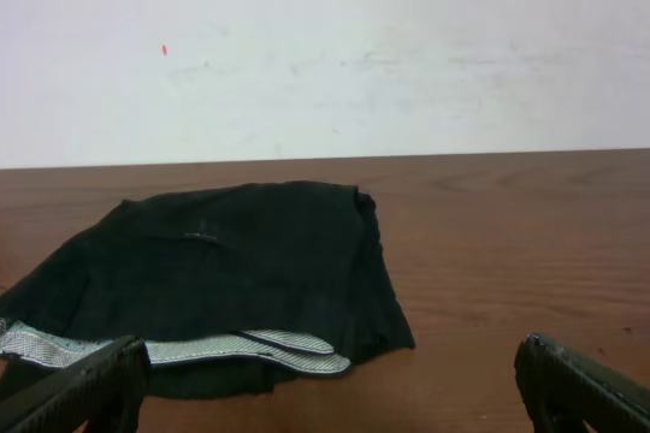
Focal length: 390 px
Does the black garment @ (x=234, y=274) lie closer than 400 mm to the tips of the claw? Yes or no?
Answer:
yes
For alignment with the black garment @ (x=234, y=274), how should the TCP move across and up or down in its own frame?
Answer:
74 mm left, 94 mm down
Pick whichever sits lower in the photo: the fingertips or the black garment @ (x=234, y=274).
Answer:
the fingertips
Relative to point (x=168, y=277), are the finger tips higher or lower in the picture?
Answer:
lower
